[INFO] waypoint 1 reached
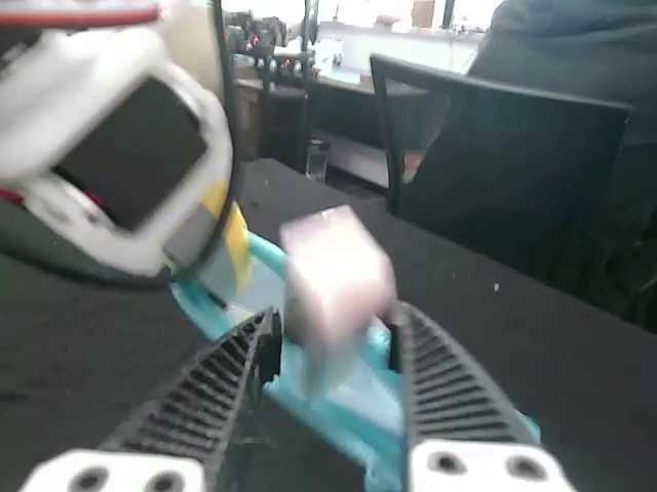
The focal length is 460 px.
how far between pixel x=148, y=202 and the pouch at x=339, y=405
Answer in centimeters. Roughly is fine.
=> Taking depth into account, pixel x=148, y=202 and the pouch at x=339, y=405 are 8 centimeters apart.
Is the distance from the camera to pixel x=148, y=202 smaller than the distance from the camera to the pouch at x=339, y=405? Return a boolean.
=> True
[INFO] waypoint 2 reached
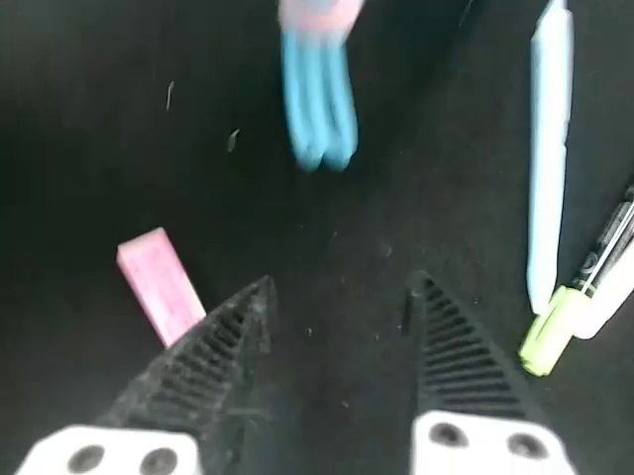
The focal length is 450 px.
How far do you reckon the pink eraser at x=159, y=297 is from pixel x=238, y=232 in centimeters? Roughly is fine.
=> From the pink eraser at x=159, y=297 to pixel x=238, y=232 it is 4 centimeters.
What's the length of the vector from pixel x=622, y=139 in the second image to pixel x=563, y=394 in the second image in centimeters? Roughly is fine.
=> A straight line from pixel x=622, y=139 in the second image to pixel x=563, y=394 in the second image would be 13 centimeters long.
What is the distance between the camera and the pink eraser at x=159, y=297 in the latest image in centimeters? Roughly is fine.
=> The range from the camera to the pink eraser at x=159, y=297 in the latest image is 16 centimeters.
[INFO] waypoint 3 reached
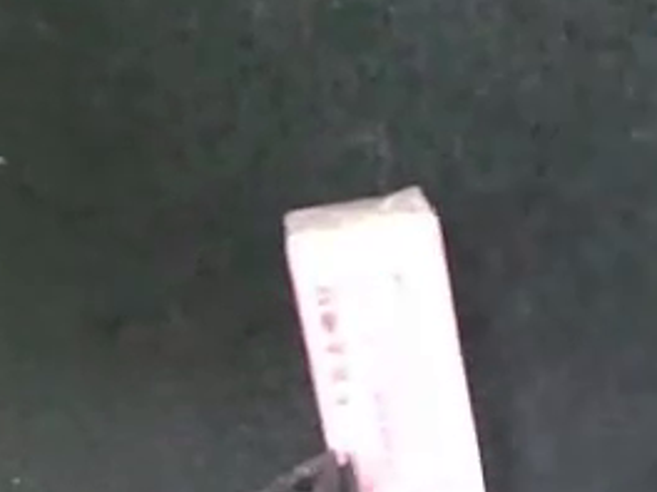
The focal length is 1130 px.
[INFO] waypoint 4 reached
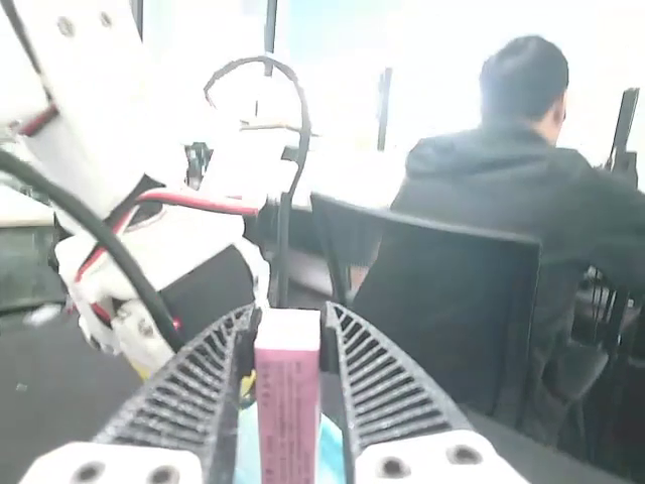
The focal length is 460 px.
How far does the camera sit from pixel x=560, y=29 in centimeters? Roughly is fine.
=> Pixel x=560, y=29 has a depth from the camera of 217 centimeters.
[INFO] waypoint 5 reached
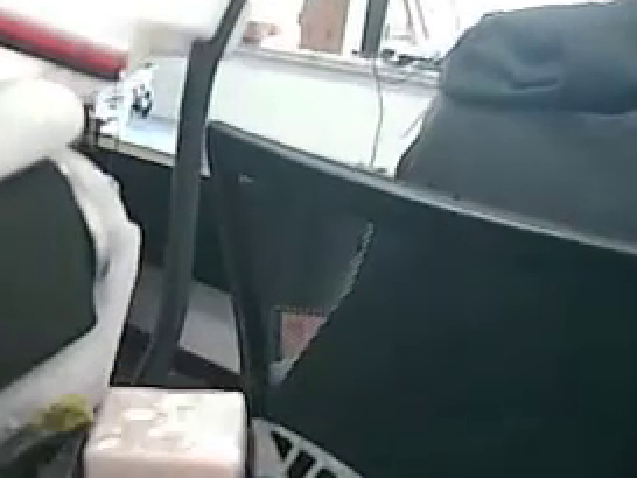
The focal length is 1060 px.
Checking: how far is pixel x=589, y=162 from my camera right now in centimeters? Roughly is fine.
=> In camera coordinates, pixel x=589, y=162 has a depth of 85 centimeters.
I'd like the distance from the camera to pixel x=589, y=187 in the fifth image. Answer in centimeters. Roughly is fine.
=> Pixel x=589, y=187 in the fifth image appears at a camera distance of 84 centimeters.
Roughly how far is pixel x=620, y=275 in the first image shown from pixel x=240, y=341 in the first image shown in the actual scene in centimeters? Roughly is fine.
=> The 3D distance between pixel x=620, y=275 in the first image shown and pixel x=240, y=341 in the first image shown comes to 84 centimeters.
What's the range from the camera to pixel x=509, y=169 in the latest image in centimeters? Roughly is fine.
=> In camera coordinates, pixel x=509, y=169 in the latest image has a depth of 88 centimeters.
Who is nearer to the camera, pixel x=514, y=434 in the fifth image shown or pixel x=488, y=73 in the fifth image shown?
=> Of pixel x=514, y=434 in the fifth image shown and pixel x=488, y=73 in the fifth image shown, nearest the camera position is pixel x=514, y=434 in the fifth image shown.
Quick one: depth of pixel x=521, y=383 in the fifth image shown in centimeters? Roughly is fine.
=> Pixel x=521, y=383 in the fifth image shown sits 73 centimeters from the camera.
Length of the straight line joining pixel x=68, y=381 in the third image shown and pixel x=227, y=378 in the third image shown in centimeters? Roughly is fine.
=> Straight-line distance, pixel x=68, y=381 in the third image shown to pixel x=227, y=378 in the third image shown: 2 centimeters.
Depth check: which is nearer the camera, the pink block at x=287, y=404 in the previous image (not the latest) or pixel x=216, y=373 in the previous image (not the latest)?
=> Comparing the pink block at x=287, y=404 in the previous image (not the latest) and pixel x=216, y=373 in the previous image (not the latest), the smaller distance from the camera belongs to pixel x=216, y=373 in the previous image (not the latest).
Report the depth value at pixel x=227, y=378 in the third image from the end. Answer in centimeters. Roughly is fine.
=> From where the picture was taken, pixel x=227, y=378 in the third image from the end is about 14 centimeters away.
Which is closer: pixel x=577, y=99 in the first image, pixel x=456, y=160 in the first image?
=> Pixel x=577, y=99 in the first image and pixel x=456, y=160 in the first image differ in depth, and the closer of them is pixel x=577, y=99 in the first image.
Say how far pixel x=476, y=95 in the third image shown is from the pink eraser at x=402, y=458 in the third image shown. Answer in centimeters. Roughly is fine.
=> Measured point to point, pixel x=476, y=95 in the third image shown and the pink eraser at x=402, y=458 in the third image shown are 4 centimeters apart.
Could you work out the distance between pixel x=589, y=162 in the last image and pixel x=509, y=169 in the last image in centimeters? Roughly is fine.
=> A string stretched from pixel x=589, y=162 in the last image to pixel x=509, y=169 in the last image would measure 6 centimeters.
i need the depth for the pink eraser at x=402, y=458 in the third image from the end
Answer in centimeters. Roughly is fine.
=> The depth at the pink eraser at x=402, y=458 in the third image from the end is 13 centimeters.
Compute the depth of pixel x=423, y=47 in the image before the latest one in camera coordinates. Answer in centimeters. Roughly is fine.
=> From the lens, pixel x=423, y=47 in the image before the latest one is about 261 centimeters away.
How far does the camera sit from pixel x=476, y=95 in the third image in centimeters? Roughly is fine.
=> Along the camera's viewing axis, pixel x=476, y=95 in the third image is 13 centimeters out.
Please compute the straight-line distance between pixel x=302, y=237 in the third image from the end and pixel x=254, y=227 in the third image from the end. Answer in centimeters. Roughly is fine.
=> Going straight from pixel x=302, y=237 in the third image from the end to pixel x=254, y=227 in the third image from the end covers 1 centimeter.
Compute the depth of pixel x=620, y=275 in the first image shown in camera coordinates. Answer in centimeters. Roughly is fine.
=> Relative to the camera, pixel x=620, y=275 in the first image shown sits at a depth of 78 centimeters.
